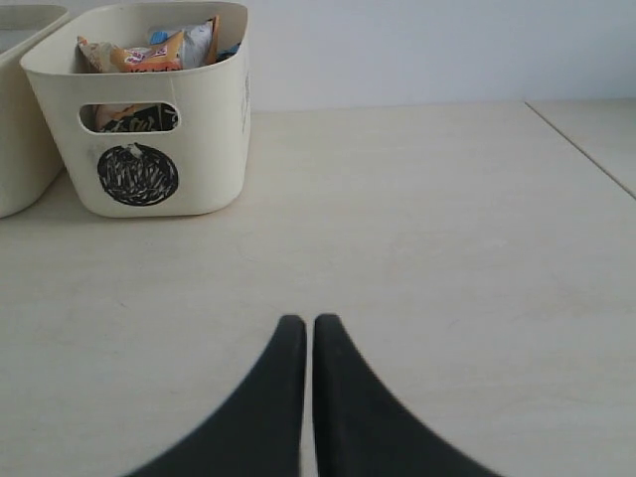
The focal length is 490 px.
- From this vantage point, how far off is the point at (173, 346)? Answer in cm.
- 33.8 cm.
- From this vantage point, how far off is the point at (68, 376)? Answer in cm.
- 31.8 cm.
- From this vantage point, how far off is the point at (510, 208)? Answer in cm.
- 47.1 cm.
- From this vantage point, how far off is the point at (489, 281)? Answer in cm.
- 38.8 cm.
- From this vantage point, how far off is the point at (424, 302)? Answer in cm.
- 36.9 cm.
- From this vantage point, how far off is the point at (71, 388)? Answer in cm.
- 31.1 cm.
